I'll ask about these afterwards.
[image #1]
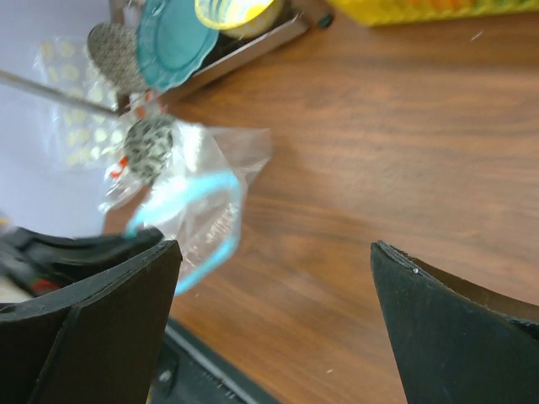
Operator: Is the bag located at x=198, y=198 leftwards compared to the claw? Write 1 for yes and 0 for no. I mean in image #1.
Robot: 1
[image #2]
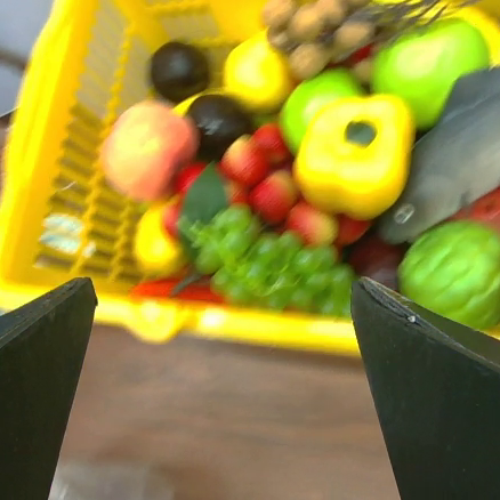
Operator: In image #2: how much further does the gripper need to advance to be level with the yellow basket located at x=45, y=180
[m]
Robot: 0.167 meters.
